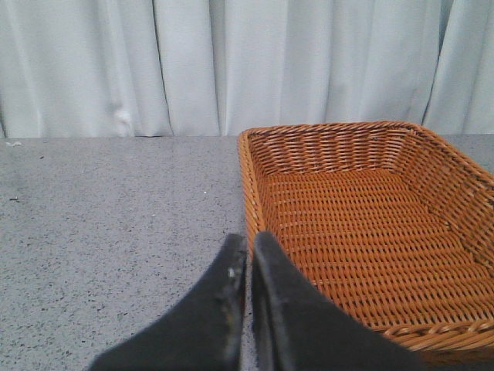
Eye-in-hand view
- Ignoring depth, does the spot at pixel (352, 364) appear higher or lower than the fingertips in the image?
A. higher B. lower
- B.
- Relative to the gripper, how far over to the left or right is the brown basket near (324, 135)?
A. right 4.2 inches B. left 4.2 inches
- A.
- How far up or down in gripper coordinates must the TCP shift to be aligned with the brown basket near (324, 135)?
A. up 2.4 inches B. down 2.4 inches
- B.
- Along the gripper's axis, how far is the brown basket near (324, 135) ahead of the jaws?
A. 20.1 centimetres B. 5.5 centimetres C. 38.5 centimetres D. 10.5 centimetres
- C.
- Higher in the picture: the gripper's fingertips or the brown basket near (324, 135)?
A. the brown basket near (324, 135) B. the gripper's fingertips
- A.
